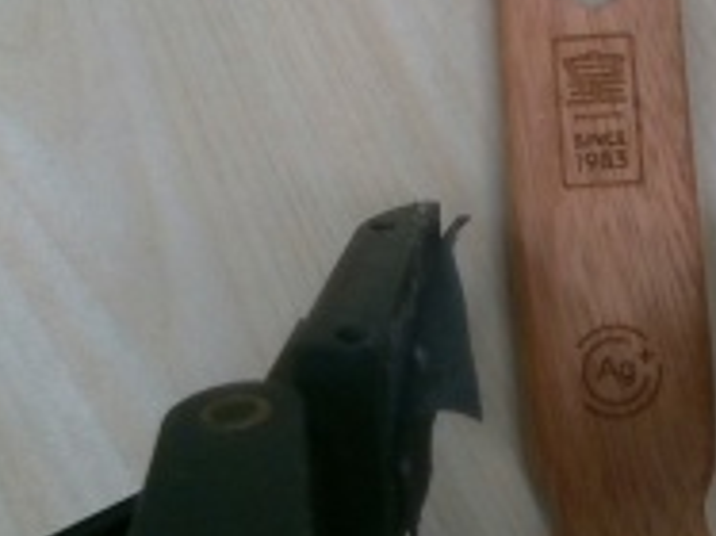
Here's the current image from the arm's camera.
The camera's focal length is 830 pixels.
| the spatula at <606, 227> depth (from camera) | 10 cm |
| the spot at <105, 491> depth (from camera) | 12 cm |
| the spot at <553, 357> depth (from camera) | 10 cm |
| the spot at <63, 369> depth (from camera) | 13 cm |
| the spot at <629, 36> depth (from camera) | 10 cm |
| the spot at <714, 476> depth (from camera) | 10 cm |
